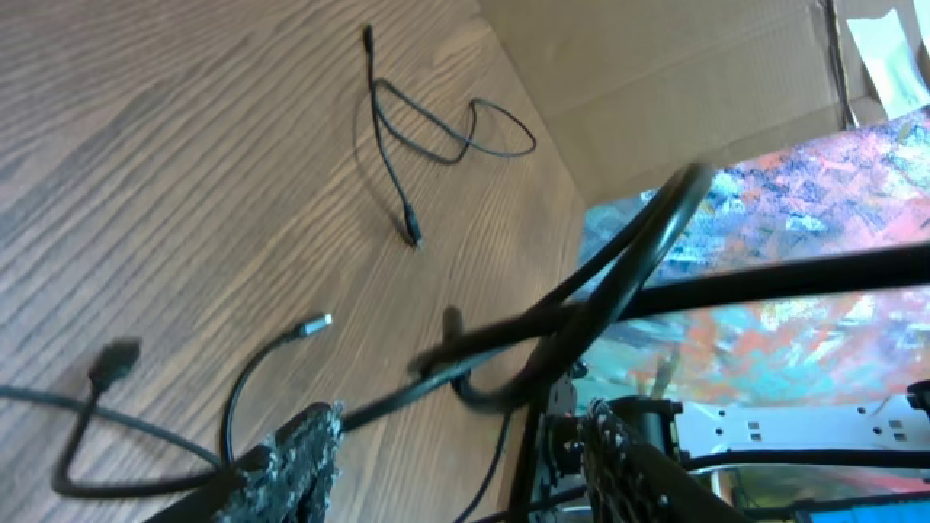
Is the small plug at (118, 358) inside 50 centimeters of the manipulator's finger tips? (Y/N) Answer: Y
